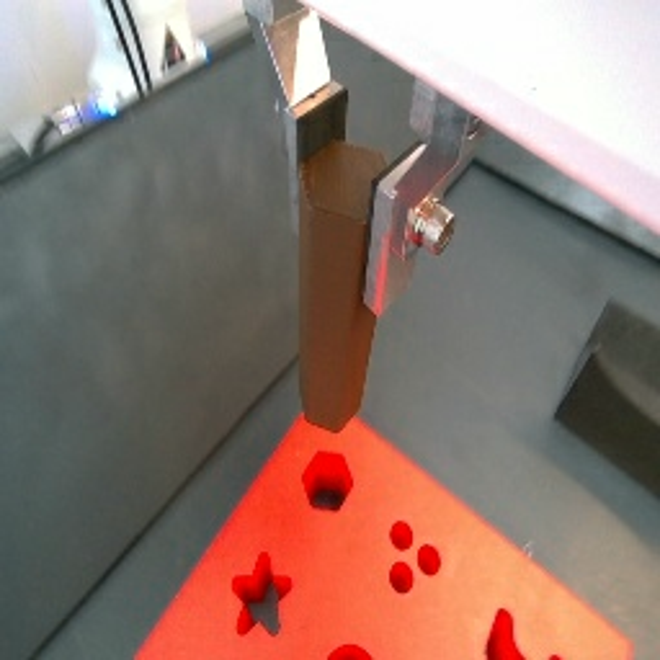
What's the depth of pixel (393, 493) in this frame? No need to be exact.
about 11 inches
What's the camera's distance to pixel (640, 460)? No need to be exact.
about 13 inches
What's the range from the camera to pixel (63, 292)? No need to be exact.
about 11 inches
